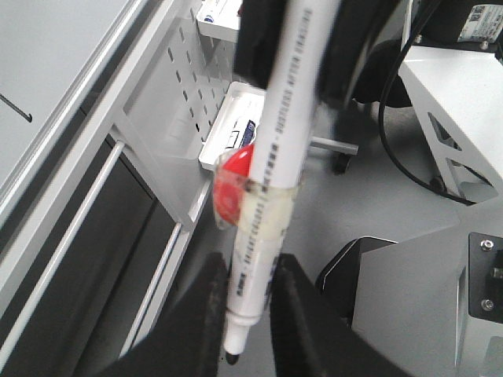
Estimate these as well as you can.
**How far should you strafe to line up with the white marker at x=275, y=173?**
Right: 0.6cm

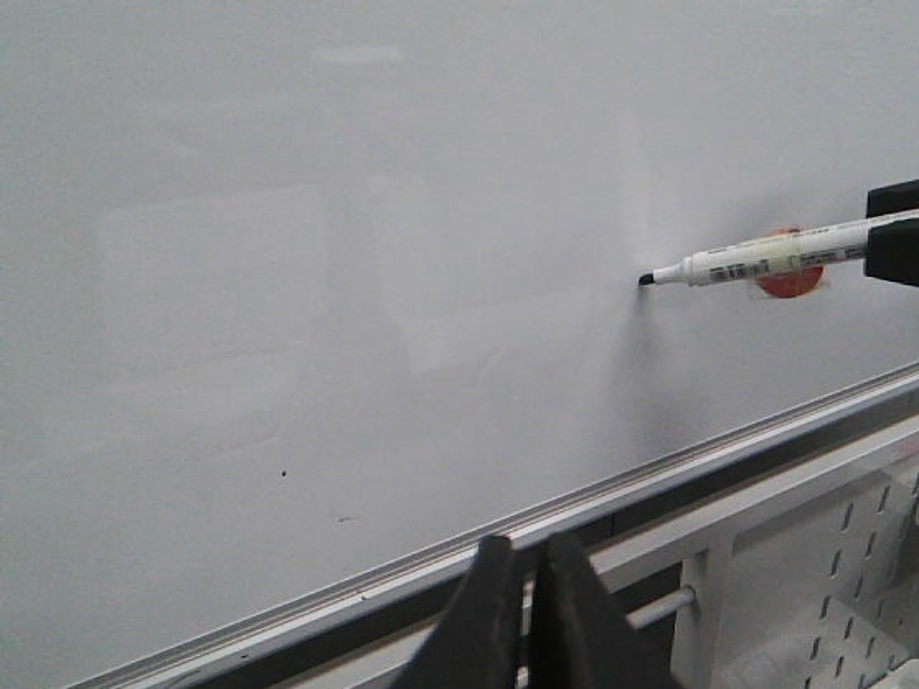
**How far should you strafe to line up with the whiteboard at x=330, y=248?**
Left: 6.4cm

